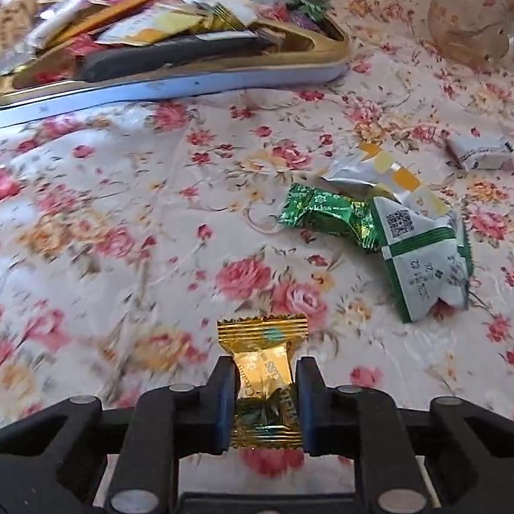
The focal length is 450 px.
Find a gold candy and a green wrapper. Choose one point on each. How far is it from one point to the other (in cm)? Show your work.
Gold candy: pixel (260, 344), depth ≈ 15.4 cm
Green wrapper: pixel (318, 210), depth ≈ 24.5 cm
Difference in the image plane ≈ 6.4 cm
Depth difference = 24.5 - 15.4 = 9.1 cm
Total distance = √(difference in the image plane² + depth difference²) = √(6.4² + 9.1²) = 11.1 cm
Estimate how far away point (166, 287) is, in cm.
22.5
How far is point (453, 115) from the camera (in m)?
0.342
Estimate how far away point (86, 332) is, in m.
0.205
